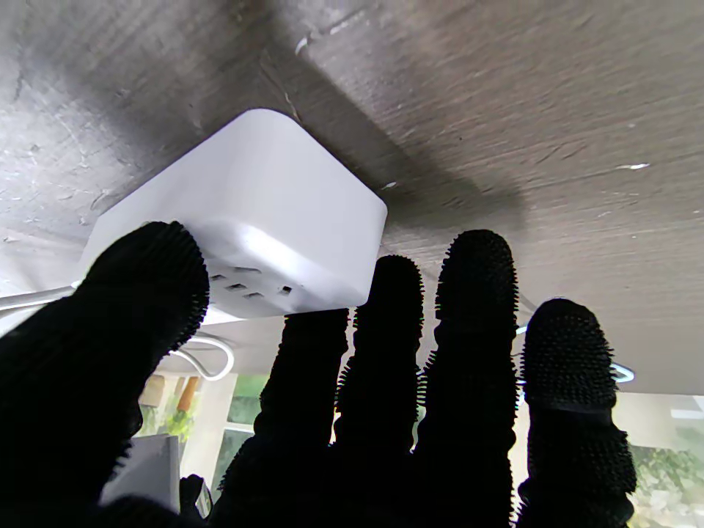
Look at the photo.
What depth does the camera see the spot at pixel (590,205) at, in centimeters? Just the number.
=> 10.4
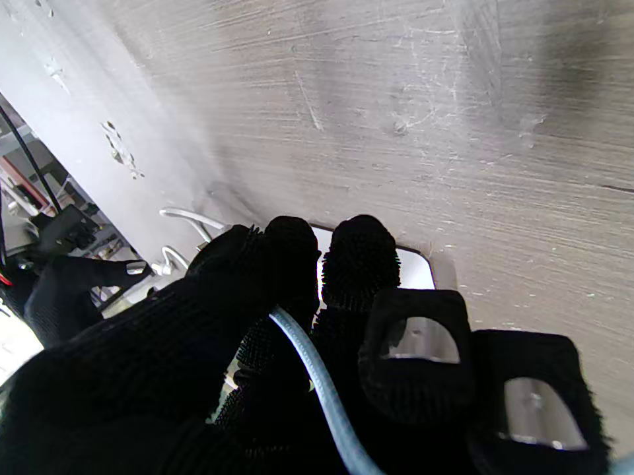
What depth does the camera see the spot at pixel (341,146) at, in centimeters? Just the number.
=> 19.2
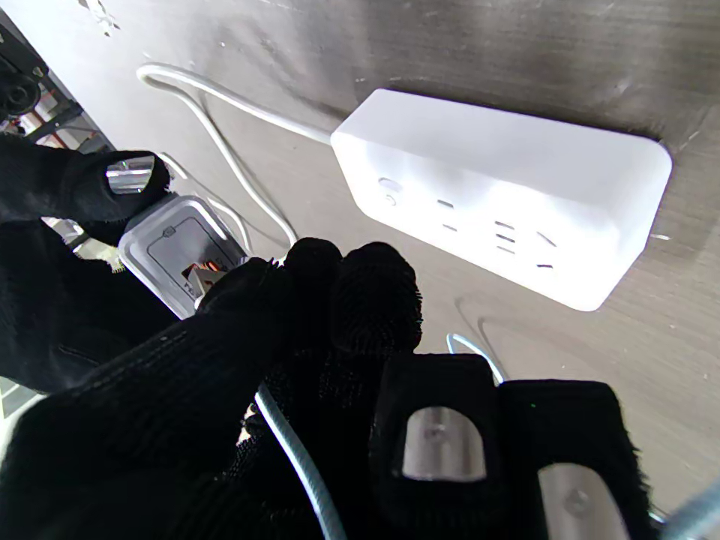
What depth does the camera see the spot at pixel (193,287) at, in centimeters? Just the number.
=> 12.3
